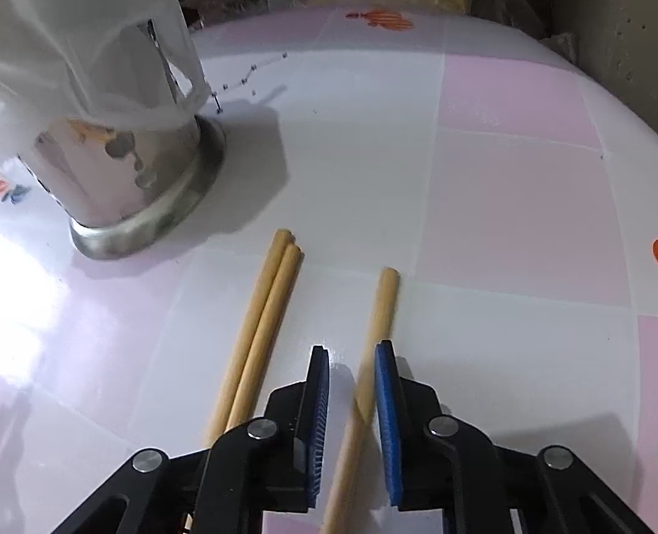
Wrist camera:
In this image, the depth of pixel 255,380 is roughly 13.6 centimeters.
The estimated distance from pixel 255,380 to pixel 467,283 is 9.0 centimeters.
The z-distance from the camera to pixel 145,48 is 12.7 centimeters.
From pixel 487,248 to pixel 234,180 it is 13.4 centimeters.
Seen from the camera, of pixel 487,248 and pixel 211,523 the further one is pixel 487,248.
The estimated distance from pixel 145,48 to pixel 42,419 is 18.9 centimeters.
